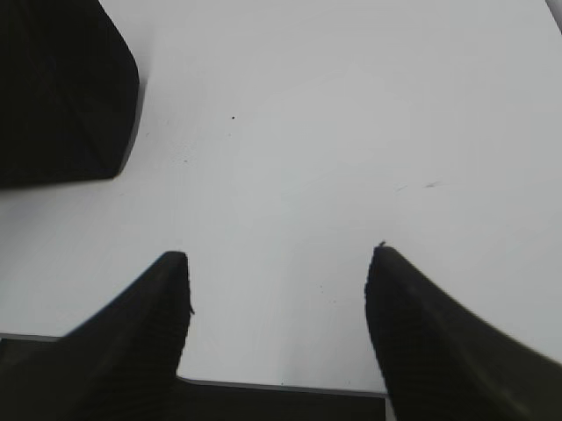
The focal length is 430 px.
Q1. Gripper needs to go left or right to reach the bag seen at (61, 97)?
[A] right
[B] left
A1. [B]

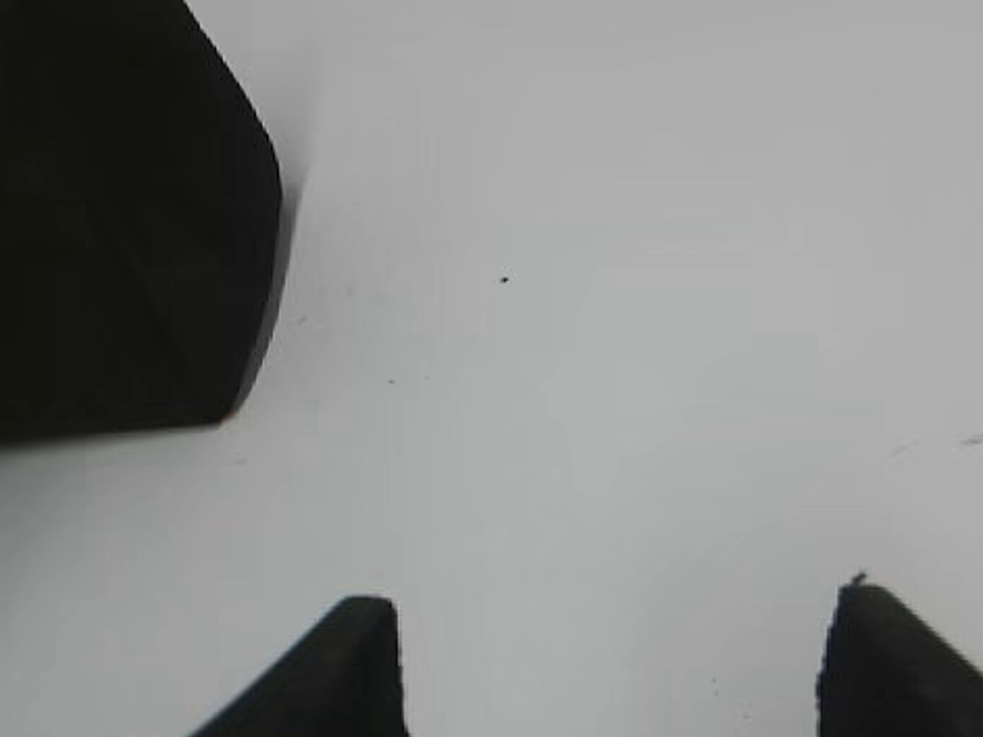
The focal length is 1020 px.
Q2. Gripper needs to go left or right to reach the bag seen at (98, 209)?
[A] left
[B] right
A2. [A]

